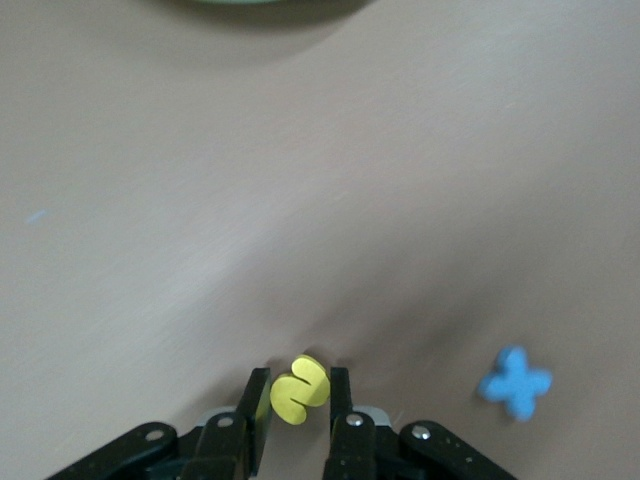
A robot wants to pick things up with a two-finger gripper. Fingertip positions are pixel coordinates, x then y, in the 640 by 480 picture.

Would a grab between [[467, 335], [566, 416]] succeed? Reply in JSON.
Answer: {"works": true}

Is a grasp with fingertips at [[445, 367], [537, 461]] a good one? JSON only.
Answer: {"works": false, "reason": "slips"}

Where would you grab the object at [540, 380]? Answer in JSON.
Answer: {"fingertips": [[475, 352], [552, 411]]}

